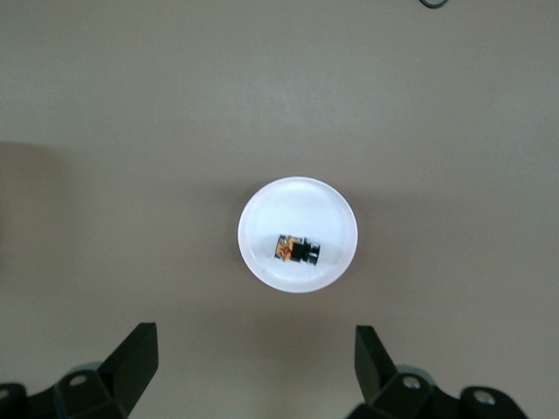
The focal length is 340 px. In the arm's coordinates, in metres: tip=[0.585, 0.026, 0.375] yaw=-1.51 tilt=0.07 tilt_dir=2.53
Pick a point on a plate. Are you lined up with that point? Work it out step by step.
Plate: pixel (295, 207)
Spot straight below the gripper: (283, 208)
Error right in the picture ≈ 0.019 m
Error up in the picture ≈ 0.002 m
Picture right, in the arm's axes = (cos(yaw), sin(yaw)) = (cos(-1.51), sin(-1.51)) = (0.061, -0.998)
Picture up, in the arm's axes = (-sin(yaw), cos(yaw)) = (0.998, 0.061)
Move = error right × picture right + error up × picture up = 0.019 × (0.061, -0.998) + 0.002 × (0.998, 0.061) = (0.003, -0.019) m
New position = tip + move = (0.585, 0.026) + (0.003, -0.019) = (0.588, 0.007) m
Length of the move = √(0.003² + (-0.019)²) = 0.019 m
Lined up (within 0.02 m)? 0.019 < 0.02, so yes
